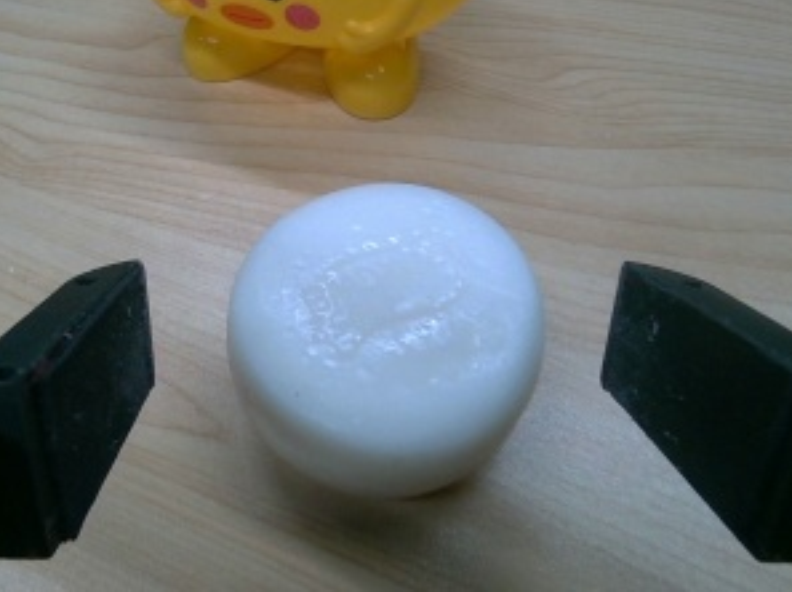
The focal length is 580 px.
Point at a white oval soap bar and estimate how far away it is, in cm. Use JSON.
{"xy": [388, 305], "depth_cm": 11.3}
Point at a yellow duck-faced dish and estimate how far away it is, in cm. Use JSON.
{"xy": [348, 4], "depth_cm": 15.4}
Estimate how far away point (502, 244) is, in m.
0.120
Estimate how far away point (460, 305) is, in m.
0.112
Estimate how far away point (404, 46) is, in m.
0.184
